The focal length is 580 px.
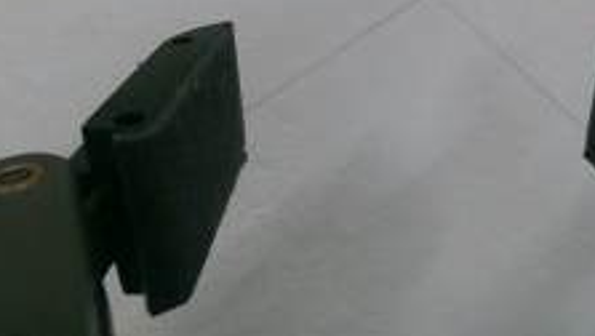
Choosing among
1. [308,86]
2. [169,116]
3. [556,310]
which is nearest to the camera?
[169,116]

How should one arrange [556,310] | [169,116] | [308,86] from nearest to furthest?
[169,116], [556,310], [308,86]

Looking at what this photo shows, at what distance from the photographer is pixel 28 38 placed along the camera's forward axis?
0.158 meters

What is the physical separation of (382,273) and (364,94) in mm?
44

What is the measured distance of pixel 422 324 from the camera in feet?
0.389

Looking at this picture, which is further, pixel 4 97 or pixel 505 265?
pixel 4 97

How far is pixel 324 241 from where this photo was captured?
0.420 ft

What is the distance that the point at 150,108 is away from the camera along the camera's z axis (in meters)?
0.082

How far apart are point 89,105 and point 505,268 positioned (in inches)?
4.13

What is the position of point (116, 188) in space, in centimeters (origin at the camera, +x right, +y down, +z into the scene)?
(-2.4, 0.2, 8.2)

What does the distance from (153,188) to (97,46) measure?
0.089 m

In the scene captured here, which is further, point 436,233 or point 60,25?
point 60,25

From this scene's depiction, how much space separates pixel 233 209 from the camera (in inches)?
5.25

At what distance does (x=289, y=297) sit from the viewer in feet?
0.407

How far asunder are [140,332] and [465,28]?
4.13 inches

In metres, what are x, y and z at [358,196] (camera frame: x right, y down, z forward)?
(0.014, 0.006, 0.131)

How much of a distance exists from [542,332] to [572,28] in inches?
3.13

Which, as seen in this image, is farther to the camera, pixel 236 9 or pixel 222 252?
pixel 236 9

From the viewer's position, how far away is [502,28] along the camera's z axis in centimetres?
14.5

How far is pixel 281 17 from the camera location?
15.4 cm

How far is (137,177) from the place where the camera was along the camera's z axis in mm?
79

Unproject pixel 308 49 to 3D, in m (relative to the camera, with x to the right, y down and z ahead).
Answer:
(0.003, -0.031, 0.149)

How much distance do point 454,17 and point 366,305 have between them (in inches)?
3.09
